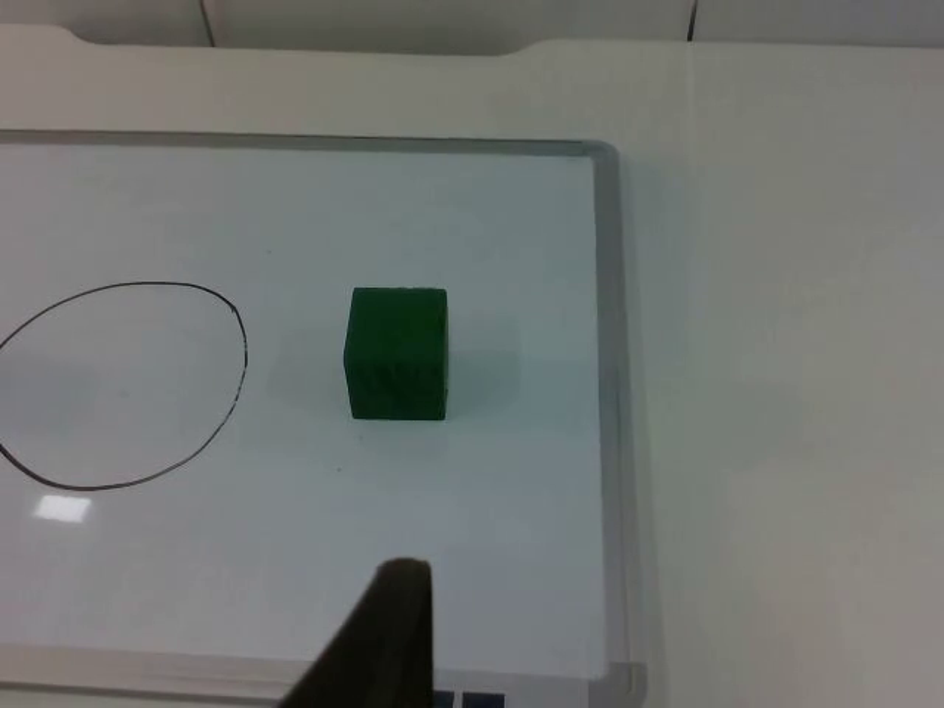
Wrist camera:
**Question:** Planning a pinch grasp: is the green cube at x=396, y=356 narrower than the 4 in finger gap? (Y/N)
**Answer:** Y

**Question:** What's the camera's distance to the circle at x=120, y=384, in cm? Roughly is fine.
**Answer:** Approximately 50 cm

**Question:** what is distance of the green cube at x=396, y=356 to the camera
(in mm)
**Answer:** Approximately 434 mm

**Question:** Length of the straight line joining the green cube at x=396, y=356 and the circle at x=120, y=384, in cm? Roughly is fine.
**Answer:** Approximately 17 cm

